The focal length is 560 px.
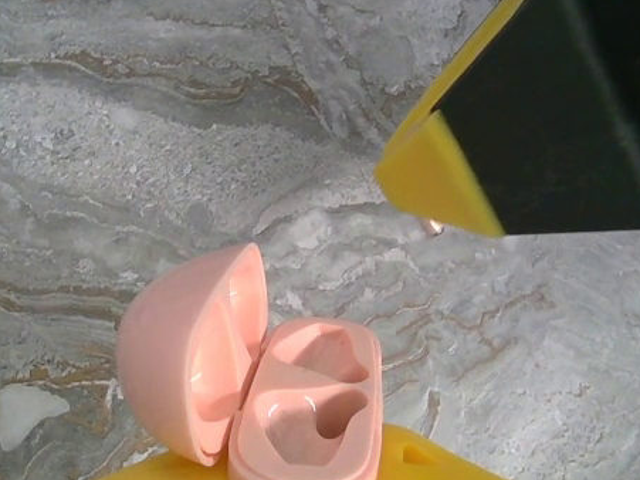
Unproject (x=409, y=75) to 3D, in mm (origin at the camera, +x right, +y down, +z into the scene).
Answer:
(53, -98, 342)

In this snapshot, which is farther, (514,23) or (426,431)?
(426,431)

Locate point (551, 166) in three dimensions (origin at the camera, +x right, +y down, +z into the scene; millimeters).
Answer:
(51, -16, 126)

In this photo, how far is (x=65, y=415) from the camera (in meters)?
0.17

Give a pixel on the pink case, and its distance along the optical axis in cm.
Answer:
(305, 433), 8.0 cm

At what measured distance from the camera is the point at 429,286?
26.0 centimetres

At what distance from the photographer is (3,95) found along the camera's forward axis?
215mm

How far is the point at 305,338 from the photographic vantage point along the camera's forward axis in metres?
0.10

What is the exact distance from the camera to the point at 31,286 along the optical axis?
0.18 meters

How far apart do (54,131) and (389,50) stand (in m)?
0.21

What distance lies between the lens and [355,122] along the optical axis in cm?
29.8

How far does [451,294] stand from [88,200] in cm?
16.5

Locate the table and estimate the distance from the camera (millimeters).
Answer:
(41, 173), 205 millimeters

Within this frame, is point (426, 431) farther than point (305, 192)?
No

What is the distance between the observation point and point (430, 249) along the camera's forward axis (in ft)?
0.90

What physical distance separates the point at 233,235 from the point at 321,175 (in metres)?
0.06

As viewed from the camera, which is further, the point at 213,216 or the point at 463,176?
the point at 213,216

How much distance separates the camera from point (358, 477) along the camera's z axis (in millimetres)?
67

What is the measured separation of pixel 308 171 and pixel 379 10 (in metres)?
0.16
